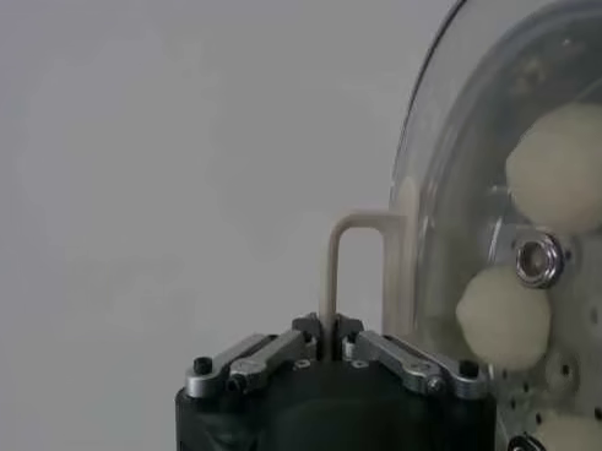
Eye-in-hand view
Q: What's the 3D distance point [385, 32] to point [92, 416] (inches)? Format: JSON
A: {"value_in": 24.3}
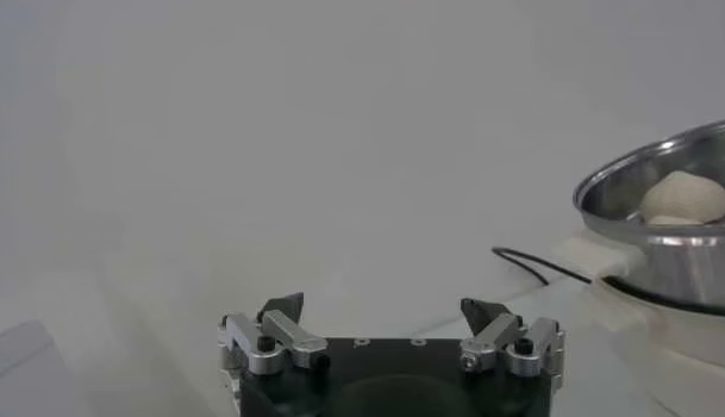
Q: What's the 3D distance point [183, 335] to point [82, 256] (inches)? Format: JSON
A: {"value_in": 8.8}
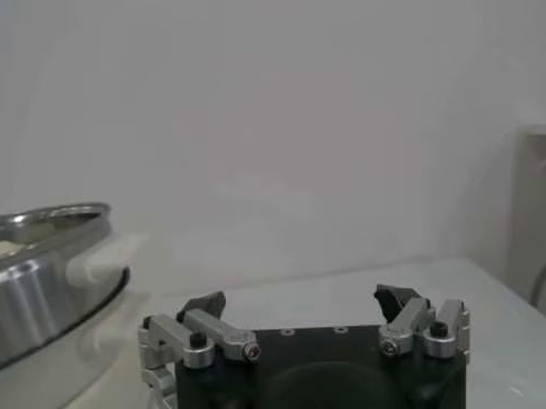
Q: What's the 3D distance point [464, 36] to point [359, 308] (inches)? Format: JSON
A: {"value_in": 17.8}
